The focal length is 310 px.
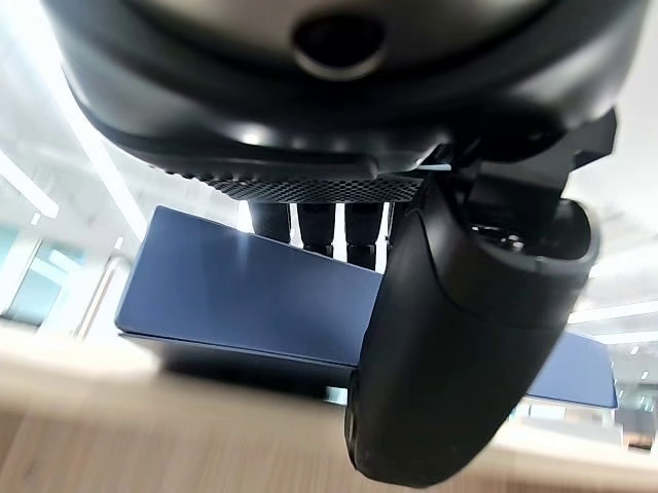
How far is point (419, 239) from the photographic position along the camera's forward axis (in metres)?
0.062

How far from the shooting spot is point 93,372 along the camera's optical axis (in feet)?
0.383

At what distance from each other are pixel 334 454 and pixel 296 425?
0.022 metres

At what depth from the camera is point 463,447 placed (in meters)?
0.073

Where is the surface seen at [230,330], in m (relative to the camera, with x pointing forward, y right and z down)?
(0.102, -0.037, 0.023)

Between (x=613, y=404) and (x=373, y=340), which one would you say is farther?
(x=613, y=404)

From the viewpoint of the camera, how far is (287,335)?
0.107m

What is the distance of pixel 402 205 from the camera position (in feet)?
0.351

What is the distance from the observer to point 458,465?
0.254 feet

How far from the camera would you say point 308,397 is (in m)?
0.144

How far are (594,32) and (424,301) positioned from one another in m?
0.048

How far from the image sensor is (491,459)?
149mm

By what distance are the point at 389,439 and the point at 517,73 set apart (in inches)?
3.08

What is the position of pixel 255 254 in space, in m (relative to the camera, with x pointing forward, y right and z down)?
(0.111, -0.032, -0.002)

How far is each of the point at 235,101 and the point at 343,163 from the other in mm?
22

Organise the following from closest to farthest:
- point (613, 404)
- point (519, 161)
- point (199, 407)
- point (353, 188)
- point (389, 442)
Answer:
point (519, 161)
point (389, 442)
point (353, 188)
point (199, 407)
point (613, 404)

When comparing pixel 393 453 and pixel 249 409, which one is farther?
pixel 249 409

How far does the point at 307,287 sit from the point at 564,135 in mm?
87

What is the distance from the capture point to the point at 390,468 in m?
0.080

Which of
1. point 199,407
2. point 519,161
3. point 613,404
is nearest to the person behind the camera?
point 519,161

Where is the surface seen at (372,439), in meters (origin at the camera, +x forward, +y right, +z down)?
(0.078, 0.007, 0.045)

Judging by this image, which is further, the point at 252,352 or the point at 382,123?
the point at 252,352
